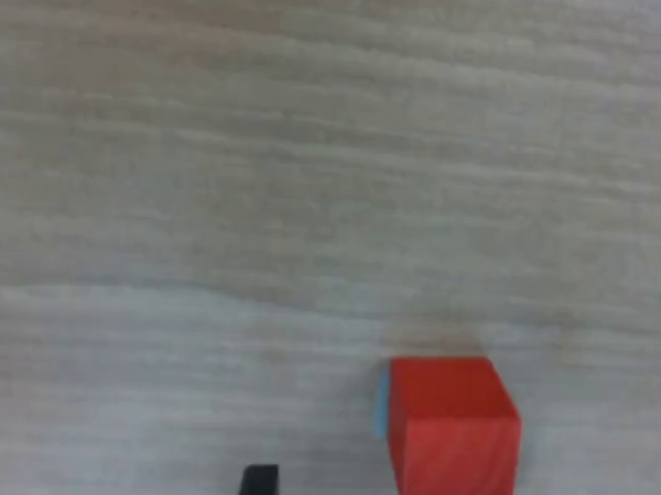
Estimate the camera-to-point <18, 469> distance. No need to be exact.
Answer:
about 0.18 m
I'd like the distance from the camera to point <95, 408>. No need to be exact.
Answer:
about 0.17 m
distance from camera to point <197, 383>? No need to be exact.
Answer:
about 0.17 m
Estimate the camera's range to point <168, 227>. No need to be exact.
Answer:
about 0.15 m
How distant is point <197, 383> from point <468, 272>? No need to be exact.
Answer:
about 0.07 m
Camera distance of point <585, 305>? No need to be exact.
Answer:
about 0.17 m
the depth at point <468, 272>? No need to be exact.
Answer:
about 0.16 m
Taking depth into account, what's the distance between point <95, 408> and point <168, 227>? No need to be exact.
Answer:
about 0.05 m
